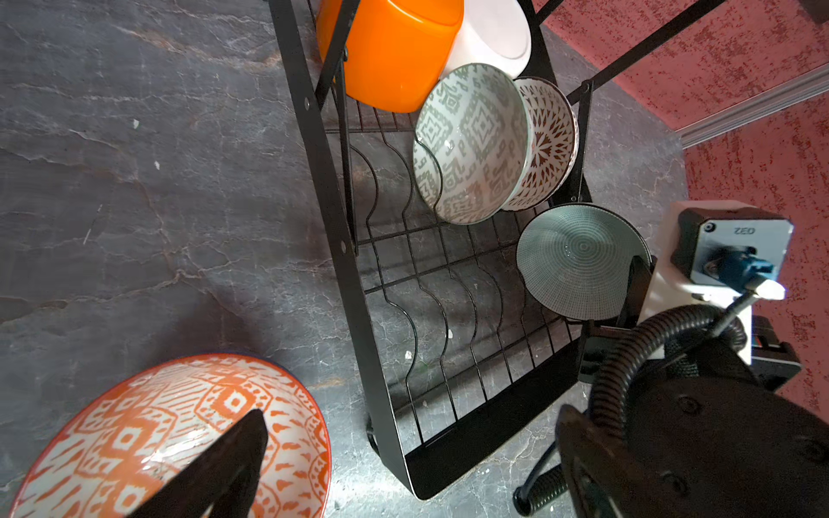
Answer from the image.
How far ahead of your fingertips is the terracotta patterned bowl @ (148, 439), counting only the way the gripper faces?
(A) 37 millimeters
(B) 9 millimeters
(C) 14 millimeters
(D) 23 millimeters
(A) 37 millimeters
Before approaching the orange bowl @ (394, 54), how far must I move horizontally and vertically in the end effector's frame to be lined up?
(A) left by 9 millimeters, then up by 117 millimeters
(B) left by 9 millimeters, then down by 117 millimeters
(A) left by 9 millimeters, then up by 117 millimeters
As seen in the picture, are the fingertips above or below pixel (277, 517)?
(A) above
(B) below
(A) above
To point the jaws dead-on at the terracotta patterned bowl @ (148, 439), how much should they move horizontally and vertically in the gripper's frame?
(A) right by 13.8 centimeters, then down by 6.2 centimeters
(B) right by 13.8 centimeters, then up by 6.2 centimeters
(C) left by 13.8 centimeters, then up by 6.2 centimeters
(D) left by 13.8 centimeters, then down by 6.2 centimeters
(D) left by 13.8 centimeters, then down by 6.2 centimeters
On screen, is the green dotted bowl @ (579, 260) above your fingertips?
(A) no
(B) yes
(B) yes
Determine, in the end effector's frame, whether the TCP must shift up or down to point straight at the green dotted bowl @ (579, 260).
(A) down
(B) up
(A) down
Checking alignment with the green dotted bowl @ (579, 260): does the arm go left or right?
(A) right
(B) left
(A) right
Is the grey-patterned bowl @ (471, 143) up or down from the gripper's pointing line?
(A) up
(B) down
(A) up
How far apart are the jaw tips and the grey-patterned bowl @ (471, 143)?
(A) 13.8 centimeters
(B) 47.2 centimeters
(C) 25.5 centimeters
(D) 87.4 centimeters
(C) 25.5 centimeters
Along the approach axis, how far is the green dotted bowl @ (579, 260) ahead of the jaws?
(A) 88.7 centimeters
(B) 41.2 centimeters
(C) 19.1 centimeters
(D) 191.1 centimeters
(C) 19.1 centimeters
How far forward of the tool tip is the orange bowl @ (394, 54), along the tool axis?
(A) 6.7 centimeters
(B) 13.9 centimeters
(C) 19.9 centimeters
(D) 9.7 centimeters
(C) 19.9 centimeters
